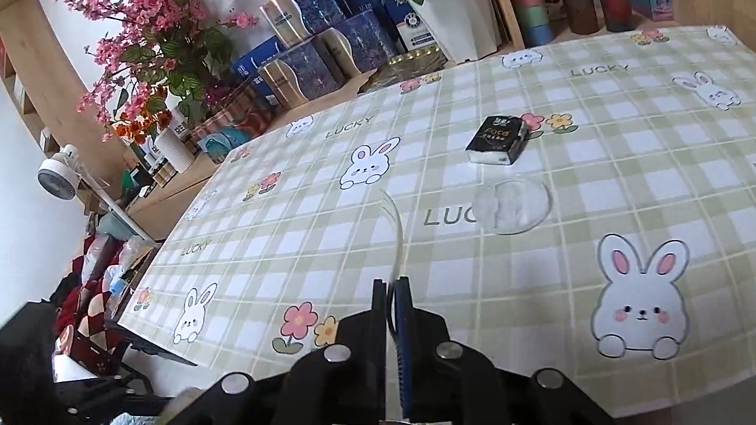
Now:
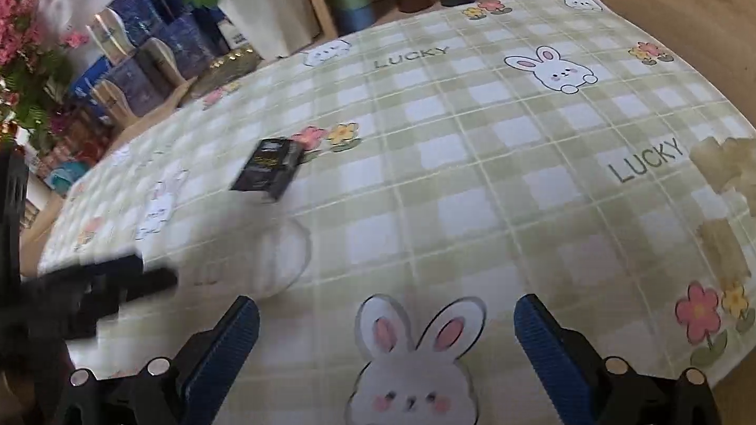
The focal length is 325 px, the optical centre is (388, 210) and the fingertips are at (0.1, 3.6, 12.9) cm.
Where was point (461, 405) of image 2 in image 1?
[677, 318]
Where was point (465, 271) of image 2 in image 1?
[671, 222]
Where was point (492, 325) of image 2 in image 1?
[693, 260]
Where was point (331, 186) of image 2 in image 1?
[560, 157]
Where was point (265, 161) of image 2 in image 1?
[497, 132]
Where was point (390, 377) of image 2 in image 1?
[626, 294]
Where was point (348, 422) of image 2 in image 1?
[594, 331]
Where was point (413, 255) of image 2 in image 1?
[635, 208]
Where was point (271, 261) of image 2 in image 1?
[517, 207]
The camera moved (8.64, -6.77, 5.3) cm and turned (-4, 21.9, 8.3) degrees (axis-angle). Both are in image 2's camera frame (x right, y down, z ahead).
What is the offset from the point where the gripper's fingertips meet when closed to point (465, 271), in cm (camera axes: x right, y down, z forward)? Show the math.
Match in image 1: (671, 222)
Lens distortion: too large to triangulate
Estimated depth ≈ 18.8 cm
Right of the camera ≈ 4.6 cm
Down from the camera ≈ 3.6 cm
Offset = (right, down, depth) - fingertips = (4.6, 3.6, 18.8) - (0.1, 3.6, 12.9) = (4.5, 0.0, 5.9) cm
Is that point where the fingertips would close? no
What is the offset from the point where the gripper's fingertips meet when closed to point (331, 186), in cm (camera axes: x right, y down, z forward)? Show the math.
Match in image 1: (560, 157)
Lens distortion: too large to triangulate
Estimated depth ≈ 25.8 cm
Right of the camera = (x - centre x) · depth / focal length = (331 - 388) · 25.8 / 325 = -4.5 cm
Down from the camera = (y - centre y) · depth / focal length = (186 - 210) · 25.8 / 325 = -1.9 cm
Offset = (right, down, depth) - fingertips = (-4.5, -1.9, 25.8) - (0.1, 3.6, 12.9) = (-4.6, -5.5, 12.9) cm
Is that point where the fingertips would close? no
